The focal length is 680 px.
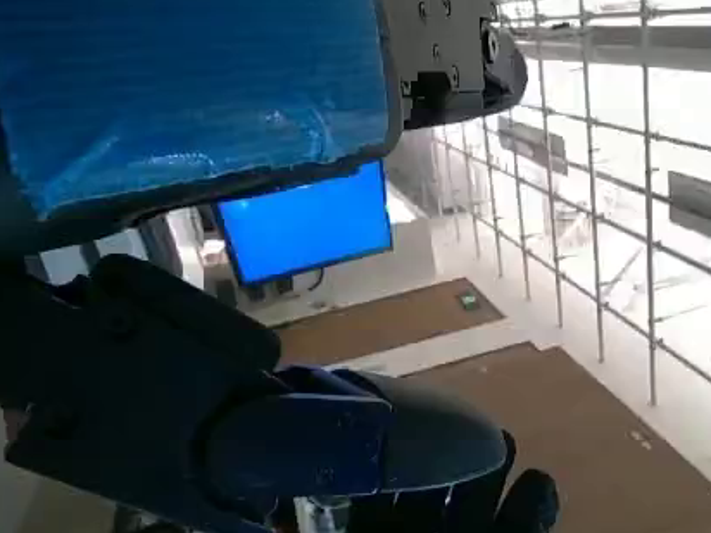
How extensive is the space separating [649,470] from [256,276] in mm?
2200

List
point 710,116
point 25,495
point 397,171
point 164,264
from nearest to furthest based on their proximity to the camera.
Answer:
point 164,264
point 25,495
point 710,116
point 397,171

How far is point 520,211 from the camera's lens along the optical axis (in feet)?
15.135

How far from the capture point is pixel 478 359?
12.500 ft

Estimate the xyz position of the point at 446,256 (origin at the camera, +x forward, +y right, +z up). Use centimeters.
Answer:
(522.2, 70.8, 7.9)

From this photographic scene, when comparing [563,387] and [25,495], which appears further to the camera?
[563,387]

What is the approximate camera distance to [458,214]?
18.110 feet

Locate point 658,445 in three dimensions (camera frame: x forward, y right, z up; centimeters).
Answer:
(294.4, 136.7, -81.0)

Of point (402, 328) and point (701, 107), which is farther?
point (402, 328)

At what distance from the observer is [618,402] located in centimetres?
326.0

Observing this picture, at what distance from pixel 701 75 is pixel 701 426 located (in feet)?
5.431

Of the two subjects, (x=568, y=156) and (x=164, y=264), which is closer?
(x=164, y=264)

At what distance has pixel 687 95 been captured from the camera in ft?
10.190

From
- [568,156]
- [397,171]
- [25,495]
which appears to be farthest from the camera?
[397,171]

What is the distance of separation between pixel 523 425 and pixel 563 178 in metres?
1.764

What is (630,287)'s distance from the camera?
3.778 metres

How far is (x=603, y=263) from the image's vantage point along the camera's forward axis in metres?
3.973

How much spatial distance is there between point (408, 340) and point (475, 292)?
2.343ft

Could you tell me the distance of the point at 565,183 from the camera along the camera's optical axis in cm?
424.0

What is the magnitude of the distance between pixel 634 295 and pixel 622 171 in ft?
2.306

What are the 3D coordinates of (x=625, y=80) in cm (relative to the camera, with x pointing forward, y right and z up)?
(351.7, 143.8, 99.2)

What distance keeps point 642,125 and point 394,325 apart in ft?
6.276

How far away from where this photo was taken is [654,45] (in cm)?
317.0
